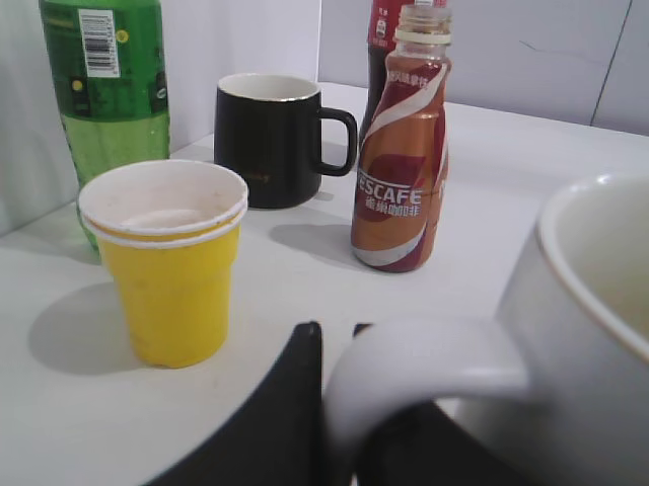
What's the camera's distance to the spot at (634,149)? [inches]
22.8 in
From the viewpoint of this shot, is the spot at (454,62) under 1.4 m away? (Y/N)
Y
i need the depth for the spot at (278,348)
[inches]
10.3 in
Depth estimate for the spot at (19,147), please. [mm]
336 mm
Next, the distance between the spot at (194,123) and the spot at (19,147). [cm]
18.6 cm
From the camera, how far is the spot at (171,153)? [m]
0.477 m
